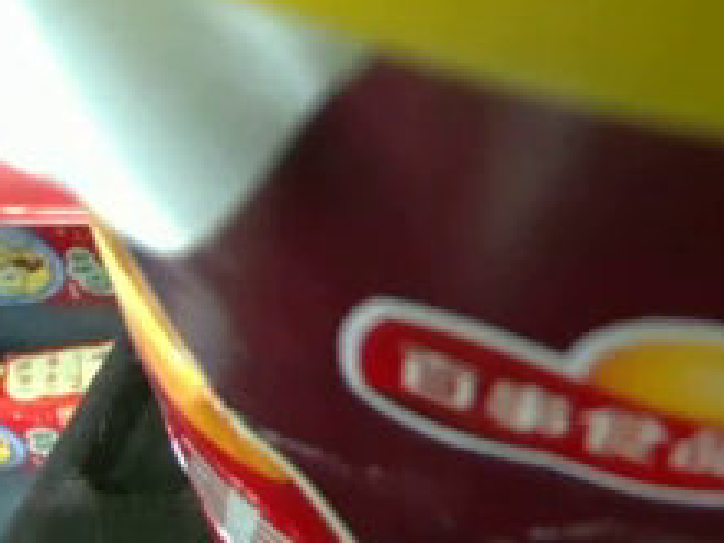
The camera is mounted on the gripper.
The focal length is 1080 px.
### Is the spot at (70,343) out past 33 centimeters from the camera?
Yes.

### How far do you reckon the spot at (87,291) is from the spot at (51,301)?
The distance is about 2.7 centimeters.

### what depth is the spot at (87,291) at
Roughly 64.8 centimeters from the viewpoint.

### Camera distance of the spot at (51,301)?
Looks like 65.9 centimeters.

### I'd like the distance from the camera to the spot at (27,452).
Close to 64.5 centimeters.

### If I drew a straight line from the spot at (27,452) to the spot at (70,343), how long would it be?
I'd say 6.7 centimeters.

